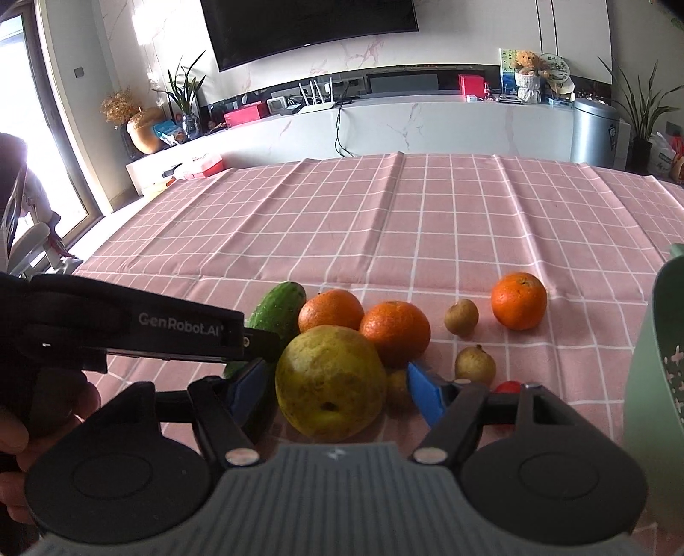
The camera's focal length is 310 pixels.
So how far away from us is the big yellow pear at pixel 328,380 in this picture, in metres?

roughly 0.144 meters

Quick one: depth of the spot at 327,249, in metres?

roughly 0.331 meters

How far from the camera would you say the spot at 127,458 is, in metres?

roughly 0.048 meters

